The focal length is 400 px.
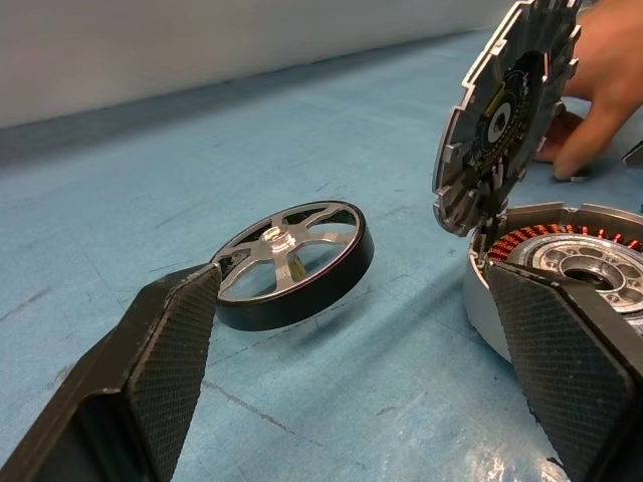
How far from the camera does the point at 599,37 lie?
0.767ft

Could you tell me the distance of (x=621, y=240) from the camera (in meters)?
0.170

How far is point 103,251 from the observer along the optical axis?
0.244 metres

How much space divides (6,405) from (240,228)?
0.145 metres

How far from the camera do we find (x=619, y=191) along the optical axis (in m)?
0.253

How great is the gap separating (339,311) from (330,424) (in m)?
0.057

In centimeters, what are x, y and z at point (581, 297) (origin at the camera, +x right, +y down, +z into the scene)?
(4.8, 1.0, 7.2)

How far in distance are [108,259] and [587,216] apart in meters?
0.260

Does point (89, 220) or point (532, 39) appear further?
point (89, 220)

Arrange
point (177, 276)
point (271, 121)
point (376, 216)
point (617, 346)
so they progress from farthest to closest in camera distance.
point (271, 121) > point (376, 216) > point (177, 276) > point (617, 346)

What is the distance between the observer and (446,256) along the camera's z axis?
0.216 metres

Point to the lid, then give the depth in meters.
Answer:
[503,99], 0.141 meters

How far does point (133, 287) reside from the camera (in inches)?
8.38

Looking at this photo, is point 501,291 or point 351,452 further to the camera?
point 351,452

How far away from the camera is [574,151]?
0.255 metres

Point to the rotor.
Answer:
(296, 263)

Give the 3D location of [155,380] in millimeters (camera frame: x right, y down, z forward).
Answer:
(-28, 23, 66)

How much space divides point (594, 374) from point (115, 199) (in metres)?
0.317

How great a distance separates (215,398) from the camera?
15.3cm
